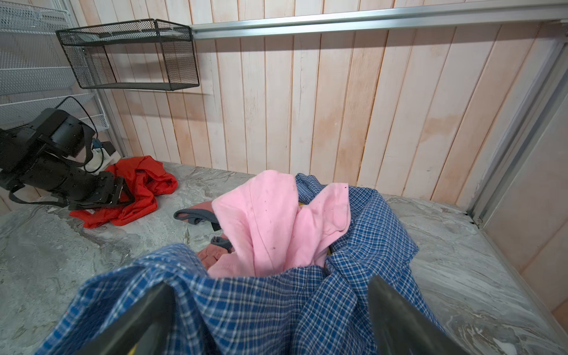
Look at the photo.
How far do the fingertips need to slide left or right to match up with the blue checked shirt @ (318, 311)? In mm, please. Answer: right: 45 millimetres
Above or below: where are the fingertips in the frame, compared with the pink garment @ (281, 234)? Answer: below
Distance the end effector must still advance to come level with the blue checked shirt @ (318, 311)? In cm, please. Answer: about 4.6 centimetres
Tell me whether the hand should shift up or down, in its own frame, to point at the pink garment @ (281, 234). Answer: down
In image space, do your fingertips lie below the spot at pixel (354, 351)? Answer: no
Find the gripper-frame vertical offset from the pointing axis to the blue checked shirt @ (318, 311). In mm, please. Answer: down: 98 millimetres
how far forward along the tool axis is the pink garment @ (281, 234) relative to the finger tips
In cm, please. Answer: about 10.8 centimetres
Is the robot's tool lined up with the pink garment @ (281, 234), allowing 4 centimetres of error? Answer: no
